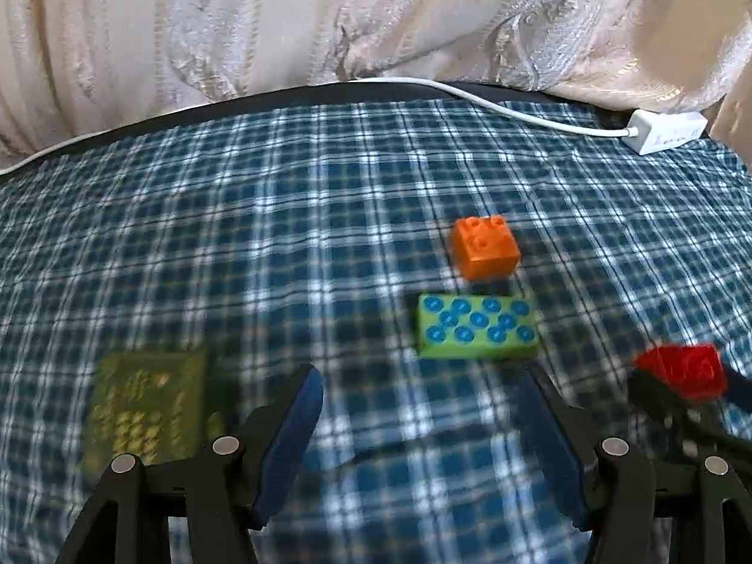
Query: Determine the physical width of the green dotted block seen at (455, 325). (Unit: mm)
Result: 32
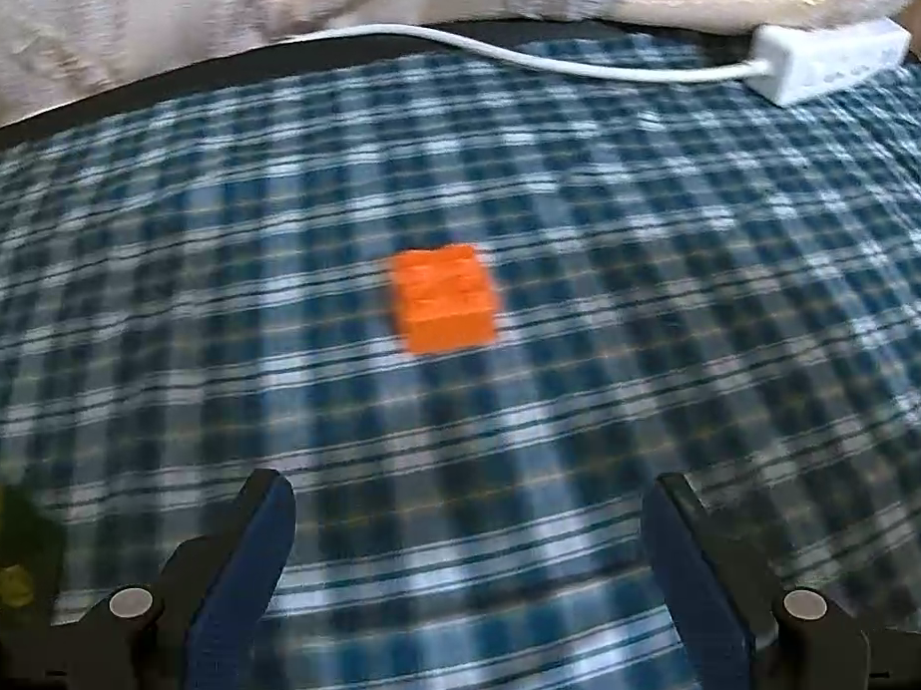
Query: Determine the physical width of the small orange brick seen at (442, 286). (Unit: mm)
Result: 34
